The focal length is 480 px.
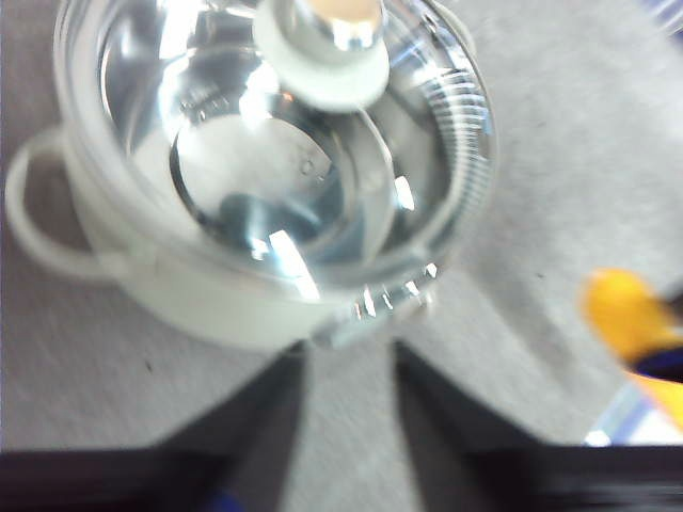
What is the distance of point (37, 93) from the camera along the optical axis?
0.354 meters

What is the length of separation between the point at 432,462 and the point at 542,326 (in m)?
0.388

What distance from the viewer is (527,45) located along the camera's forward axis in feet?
1.928

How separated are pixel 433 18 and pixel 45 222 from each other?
0.293 meters

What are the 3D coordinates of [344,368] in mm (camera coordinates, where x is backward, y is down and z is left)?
(-363, 84, 4)

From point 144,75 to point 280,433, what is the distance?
258 millimetres

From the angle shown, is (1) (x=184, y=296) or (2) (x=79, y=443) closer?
(1) (x=184, y=296)

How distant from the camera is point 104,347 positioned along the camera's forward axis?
31.1 centimetres

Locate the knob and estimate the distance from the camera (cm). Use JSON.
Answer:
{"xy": [320, 47], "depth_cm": 21.7}

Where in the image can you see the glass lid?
[267,160]

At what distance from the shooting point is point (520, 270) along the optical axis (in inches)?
18.00

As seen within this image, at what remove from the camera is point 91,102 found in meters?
0.222

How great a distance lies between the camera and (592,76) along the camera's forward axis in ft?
2.004

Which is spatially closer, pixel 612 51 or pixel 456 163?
pixel 456 163

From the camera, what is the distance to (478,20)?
1.880 ft

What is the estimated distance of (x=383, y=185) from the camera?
14.84 inches

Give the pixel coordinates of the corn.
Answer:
(629, 316)

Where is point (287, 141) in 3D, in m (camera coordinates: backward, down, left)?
(-0.384, -0.091, 0.049)

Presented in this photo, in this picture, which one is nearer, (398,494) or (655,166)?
(398,494)

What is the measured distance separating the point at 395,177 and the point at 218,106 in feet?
0.467
